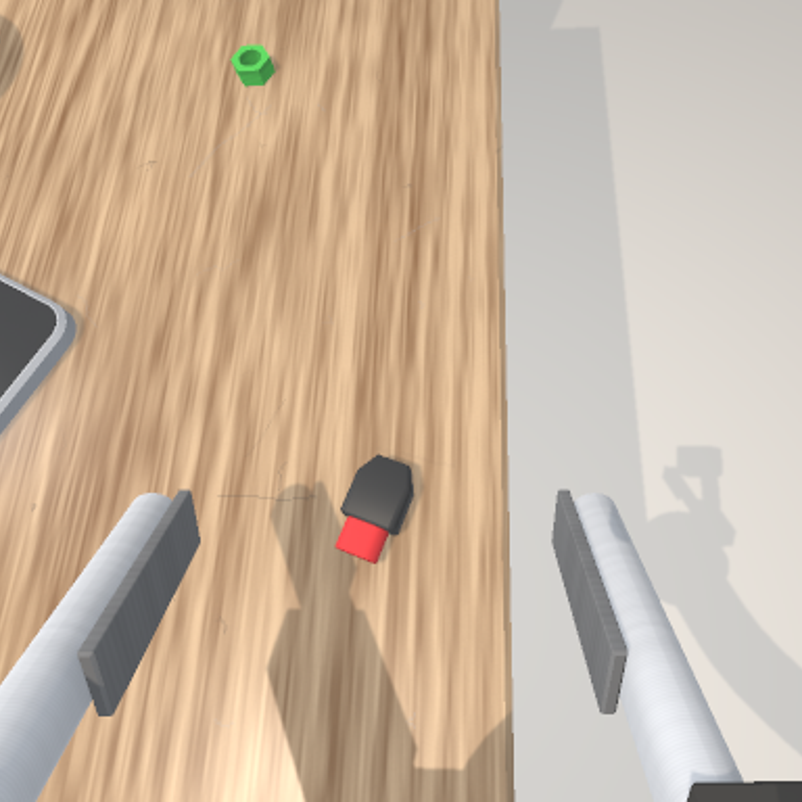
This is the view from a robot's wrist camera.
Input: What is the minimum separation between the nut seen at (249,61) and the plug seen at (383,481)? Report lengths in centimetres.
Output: Approximately 15.3 cm
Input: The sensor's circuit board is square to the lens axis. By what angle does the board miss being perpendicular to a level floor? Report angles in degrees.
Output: Approximately 68 degrees
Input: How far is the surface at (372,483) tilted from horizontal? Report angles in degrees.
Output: Approximately 2 degrees
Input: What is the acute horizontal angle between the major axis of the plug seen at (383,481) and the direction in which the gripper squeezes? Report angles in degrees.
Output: Approximately 68 degrees
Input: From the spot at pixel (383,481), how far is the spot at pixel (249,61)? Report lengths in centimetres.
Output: Approximately 17.3 cm
